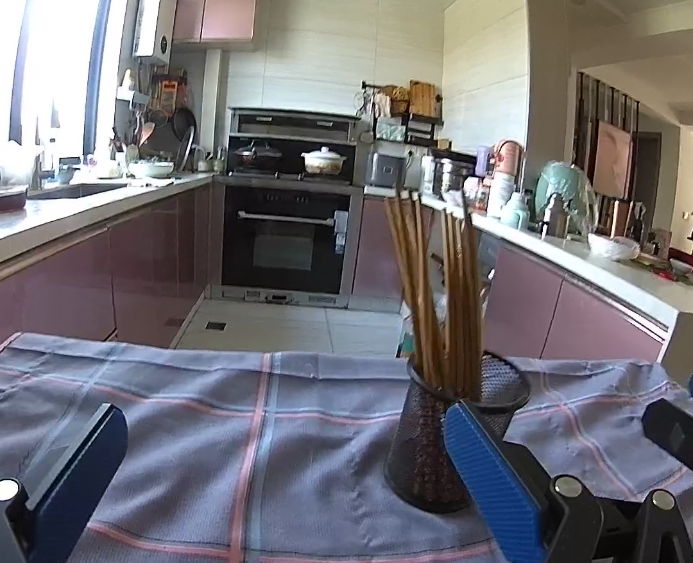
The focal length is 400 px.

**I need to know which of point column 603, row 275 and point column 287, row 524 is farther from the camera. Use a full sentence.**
Between point column 287, row 524 and point column 603, row 275, the one that lies farther from the camera is point column 603, row 275.

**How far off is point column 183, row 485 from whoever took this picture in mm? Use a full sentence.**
The distance from the camera to point column 183, row 485 is 223 millimeters.

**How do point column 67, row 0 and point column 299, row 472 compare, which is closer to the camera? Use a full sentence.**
Of point column 67, row 0 and point column 299, row 472, the lower depth value goes to point column 299, row 472.

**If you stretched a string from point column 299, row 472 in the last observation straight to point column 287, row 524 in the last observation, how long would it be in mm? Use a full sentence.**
The distance separating point column 299, row 472 in the last observation and point column 287, row 524 in the last observation is roughly 49 millimeters.

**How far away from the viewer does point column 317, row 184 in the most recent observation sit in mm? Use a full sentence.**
The z-distance from the camera to point column 317, row 184 in the most recent observation is 2281 millimeters.

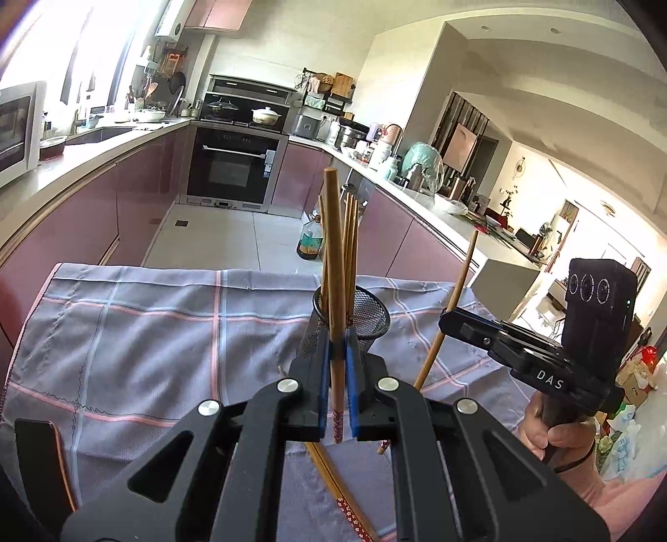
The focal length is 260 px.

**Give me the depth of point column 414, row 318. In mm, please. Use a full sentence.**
Judging by eye, point column 414, row 318 is 448 millimeters from the camera.

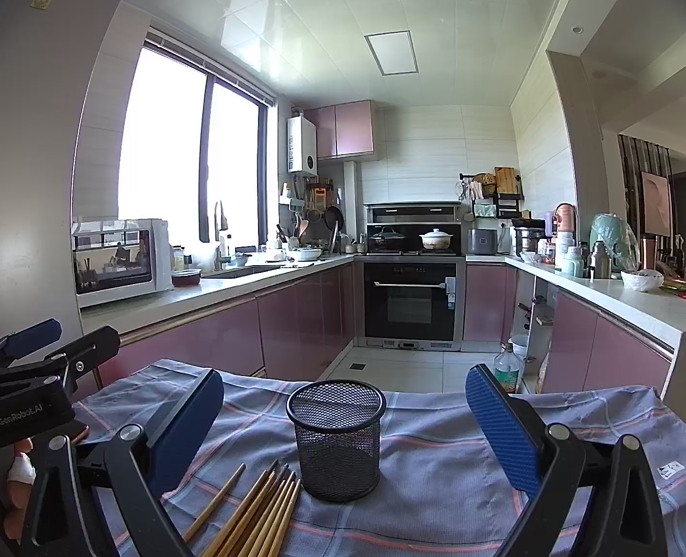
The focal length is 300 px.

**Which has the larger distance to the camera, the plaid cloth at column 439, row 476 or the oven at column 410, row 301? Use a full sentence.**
Ranking the plaid cloth at column 439, row 476 and the oven at column 410, row 301 by depth, the farther comes out as the oven.

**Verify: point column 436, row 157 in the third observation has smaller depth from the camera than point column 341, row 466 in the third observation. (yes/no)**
no

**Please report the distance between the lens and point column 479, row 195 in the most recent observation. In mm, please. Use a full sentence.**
Judging by eye, point column 479, row 195 in the most recent observation is 2541 millimeters from the camera.

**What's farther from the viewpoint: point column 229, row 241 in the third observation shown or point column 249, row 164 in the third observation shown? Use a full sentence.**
Comparing how far point column 229, row 241 in the third observation shown and point column 249, row 164 in the third observation shown are from the camera, the farther is point column 249, row 164 in the third observation shown.

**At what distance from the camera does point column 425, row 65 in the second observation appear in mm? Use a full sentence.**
From where the picture was taken, point column 425, row 65 in the second observation is about 1361 millimeters away.

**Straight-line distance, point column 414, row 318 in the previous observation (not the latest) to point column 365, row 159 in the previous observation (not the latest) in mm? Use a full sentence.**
The segment joining point column 414, row 318 in the previous observation (not the latest) and point column 365, row 159 in the previous observation (not the latest) has a length of 1650 millimeters.

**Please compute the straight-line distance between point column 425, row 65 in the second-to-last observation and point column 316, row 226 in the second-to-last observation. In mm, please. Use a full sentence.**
The direct distance between point column 425, row 65 in the second-to-last observation and point column 316, row 226 in the second-to-last observation works out to 1525 millimeters.

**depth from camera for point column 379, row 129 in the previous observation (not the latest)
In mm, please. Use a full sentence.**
Point column 379, row 129 in the previous observation (not the latest) has a depth from the camera of 1763 millimeters.

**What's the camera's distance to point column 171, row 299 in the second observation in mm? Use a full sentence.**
Judging by eye, point column 171, row 299 in the second observation is 294 millimeters from the camera.

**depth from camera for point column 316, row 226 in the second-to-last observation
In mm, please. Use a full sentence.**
The estimated depth of point column 316, row 226 in the second-to-last observation from the camera is 1847 millimeters.

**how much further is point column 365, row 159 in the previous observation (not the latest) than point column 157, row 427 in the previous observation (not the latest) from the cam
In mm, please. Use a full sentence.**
Measured from the camera, point column 365, row 159 in the previous observation (not the latest) sits behind point column 157, row 427 in the previous observation (not the latest) by 1653 millimeters.

